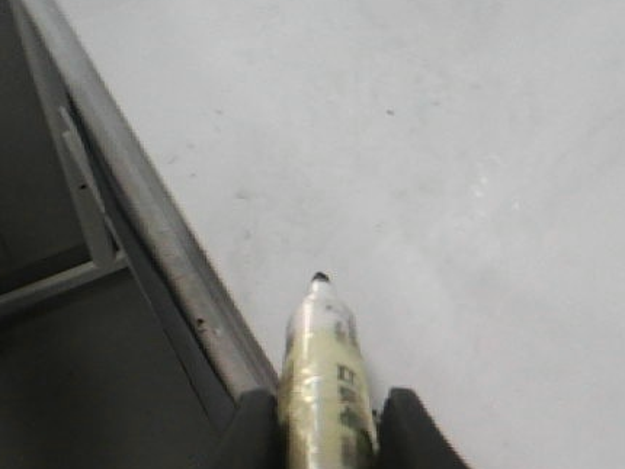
Can you tell how far the surface at (95, 465) is from the camera? Round it. Tell me briefly.
=> 121 centimetres.
Can you tell how far the surface at (85, 47) is from the camera? Round it. Tell me briefly.
=> 38 centimetres.
Can you tell how far the surface at (82, 333) is from the camera? Round it. Tell me briefly.
=> 134 centimetres.
Can you tell how far the surface at (577, 79) is from the camera? Round it. Tell me briefly.
=> 22 centimetres.
Can you tell how far the surface at (369, 176) is from the camera? Round it. Tell me briefly.
=> 26 centimetres.
Can you tell how far the surface at (624, 68) is from the camera? Round it. Tell me briefly.
=> 21 centimetres.
The surface at (79, 333): more than 200 centimetres from the lens or not?
=> no
Measure the surface at (95, 465) to the surface at (85, 47), straight line. Round it. Tell me briefly.
=> Roughly 100 centimetres in a straight line.
